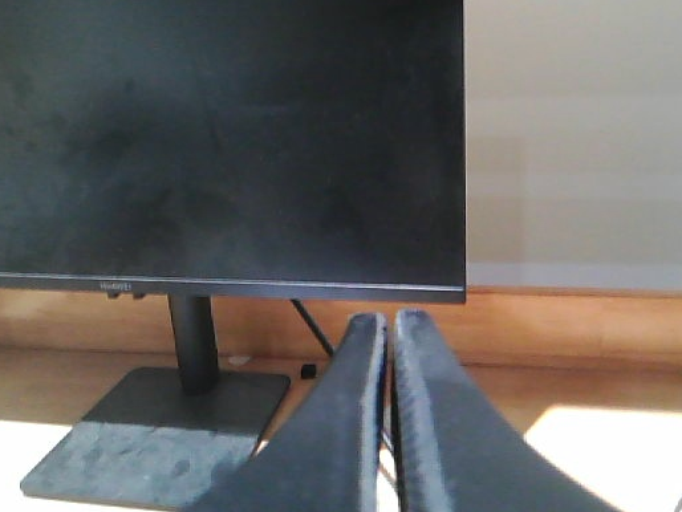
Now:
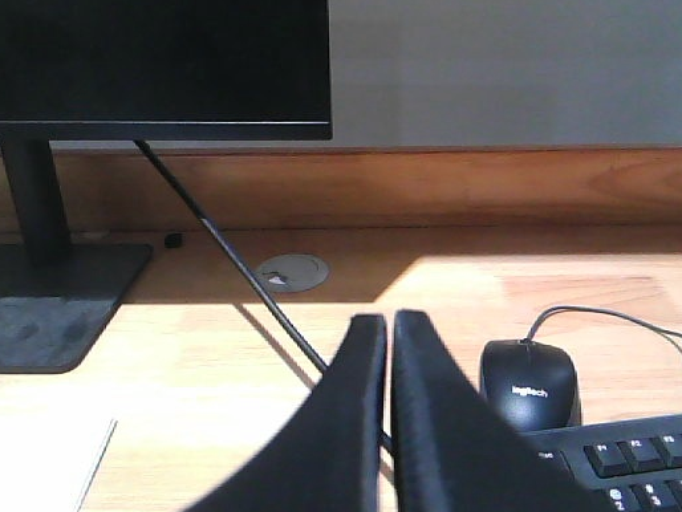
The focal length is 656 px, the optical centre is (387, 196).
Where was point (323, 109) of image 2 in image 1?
[458, 276]
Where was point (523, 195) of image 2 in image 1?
[661, 342]
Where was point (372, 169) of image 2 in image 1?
[501, 308]
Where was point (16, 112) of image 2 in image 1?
[187, 271]
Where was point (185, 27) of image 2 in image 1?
[335, 202]
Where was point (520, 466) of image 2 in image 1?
on the gripper
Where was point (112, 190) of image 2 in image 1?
[256, 319]
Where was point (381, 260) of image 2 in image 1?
[510, 407]
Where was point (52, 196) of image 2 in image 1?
[206, 330]
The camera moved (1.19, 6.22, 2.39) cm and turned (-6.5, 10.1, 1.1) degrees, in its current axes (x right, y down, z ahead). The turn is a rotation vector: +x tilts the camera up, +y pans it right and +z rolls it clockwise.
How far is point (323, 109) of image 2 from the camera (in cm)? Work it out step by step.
In image 1: (458, 276)
Lens distortion: small
Without the rotation = (458, 276) rotated by (6.5, -10.1, -1.1) degrees = (343, 201)
Disparity in y = 201 - 109 = 92 px
Pixels from centre = 201 - 196 = 5 px
Depth = (focal length * move down - pixels from centre * move ahead) / disparity = (656 * 6.22 - 5 * 2.39) / 92 = (4080.32 - 11.95) / 92 = 4068.37 / 92 = 44.2 cm
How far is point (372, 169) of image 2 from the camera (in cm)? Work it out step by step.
In image 1: (501, 308)
Lens distortion: small
Without the rotation = (501, 308) rotated by (6.5, -10.1, -1.1) degrees = (385, 230)
Disparity in y = 230 - 169 = 61 px
Pixels from centre = 230 - 196 = 34 px
Depth = (focal length * move down - pixels from centre * move ahead) / disparity = (656 * 6.22 - 34 * 2.39) / 61 = (4080.32 - 81.26) / 61 = 3999.06 / 61 = 65.6 cm
